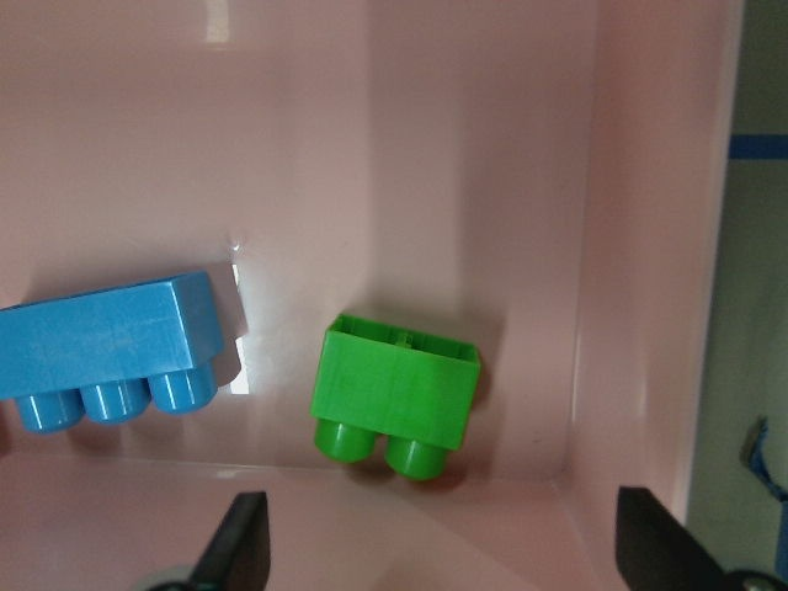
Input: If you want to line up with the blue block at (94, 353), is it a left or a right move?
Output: left
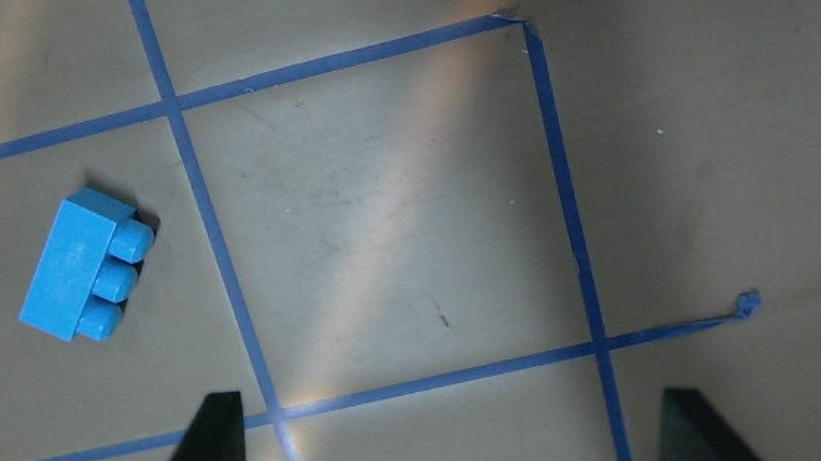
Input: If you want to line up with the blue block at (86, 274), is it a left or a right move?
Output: left
